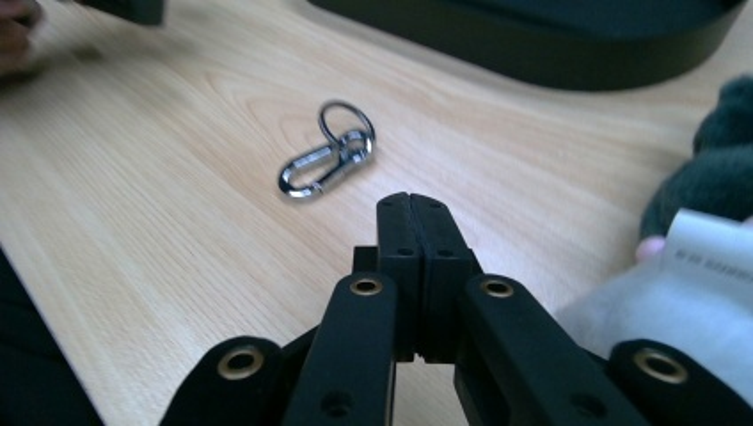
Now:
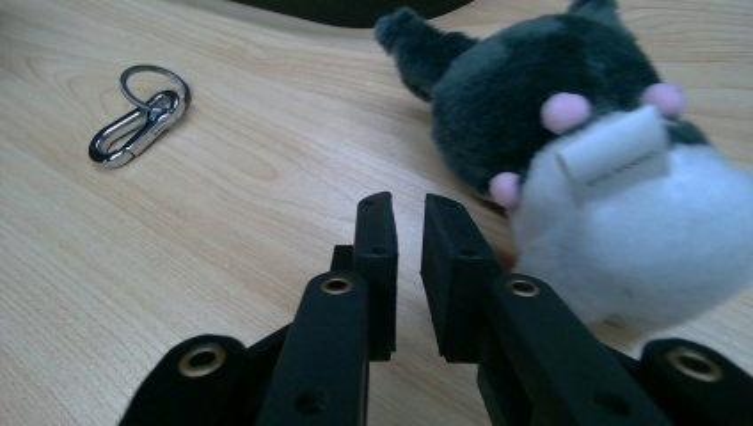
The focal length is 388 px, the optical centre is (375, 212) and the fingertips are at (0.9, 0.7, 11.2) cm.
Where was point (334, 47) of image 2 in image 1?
[526, 106]
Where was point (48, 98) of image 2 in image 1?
[230, 117]
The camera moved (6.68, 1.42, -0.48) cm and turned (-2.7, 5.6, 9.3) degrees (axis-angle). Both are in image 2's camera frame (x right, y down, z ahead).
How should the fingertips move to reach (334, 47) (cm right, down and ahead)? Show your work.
In image 1: (526, 106)
Lens distortion: small
With the camera's turn undone = (526, 106) rotated by (2.7, -5.6, -9.3) degrees = (466, 70)
Parallax in x = 466 - 334 = 132 px
Pixels from centre = 466 - 375 = 91 px
Depth = (focal length * move right - pixels from centre * move ahead) / parallax = (388 * 6.68 - 91 * (-0.48)) / 132 = (2591.84 - (-43.68)) / 132 = 2635.52 / 132 = 20.0 cm
Right of the camera = (x - centre x) * depth / focal length = (334 - 375) * 20.0 / 388 = -2.1 cm
Down from the camera = (y - centre y) * depth / focal length = (47 - 212) * 20.0 / 388 = -8.5 cm
From the fingertips = (right, down, depth) - fingertips = (-2.1, -8.5, 20.0) - (0.9, 0.7, 11.2) = (-3.0, -9.2, 8.8) cm
If I closed now, would that point be between the fingertips? no
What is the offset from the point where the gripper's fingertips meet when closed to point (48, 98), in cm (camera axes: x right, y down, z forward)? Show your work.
In image 1: (230, 117)
Lens distortion: small
With the camera's turn undone = (230, 117) rotated by (2.7, -5.6, -9.3) degrees = (167, 122)
Parallax in x = 167 - 48 = 119 px
Pixels from centre = 167 - 375 = -208 px
Depth = (focal length * move right - pixels from centre * move ahead) / parallax = (388 * 6.68 - (-208) * (-0.48)) / 119 = (2591.84 - 99.84) / 119 = 2492 / 119 = 20.9 cm
Right of the camera ~ -17.8 cm
Down from the camera ~ -6.2 cm
From the fingertips = (right, down, depth) - fingertips = (-17.8, -6.2, 20.9) - (0.9, 0.7, 11.2) = (-18.7, -6.9, 9.7) cm
If I closed now, would that point be between the fingertips? no
